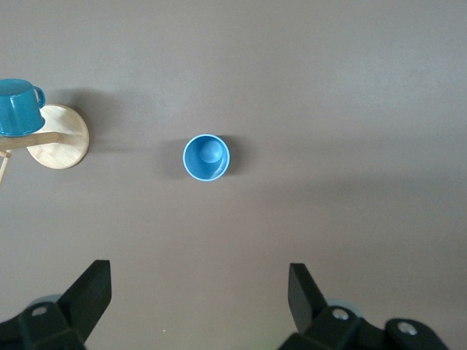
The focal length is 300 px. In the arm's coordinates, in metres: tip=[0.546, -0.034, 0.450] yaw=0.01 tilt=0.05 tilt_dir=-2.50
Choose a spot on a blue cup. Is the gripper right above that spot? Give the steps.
Blue cup: pixel (15, 100)
Spot straight below the gripper: (222, 174)
Offset right in the image ≈ -0.310 m
Offset up in the image ≈ 0.133 m
Image right, in the arm's axes = (cos(yaw), sin(yaw)) = (cos(0.01), sin(0.01)) = (1.000, 0.010)
Image up, in the arm's axes = (-sin(yaw), cos(yaw)) = (-0.010, 1.000)
Move = offset right × image right + offset up × image up = -0.310 × (1.000, 0.010) + 0.133 × (-0.010, 1.000) = (-0.311, 0.130) m
Target = tip + move = (0.546, -0.034) + (-0.311, 0.130) = (0.235, 0.096) m
Distance to move = √((-0.311)² + 0.130²) = 0.337 m
Lined up (within 0.02 m)? 0.337 ≥ 0.02, so no
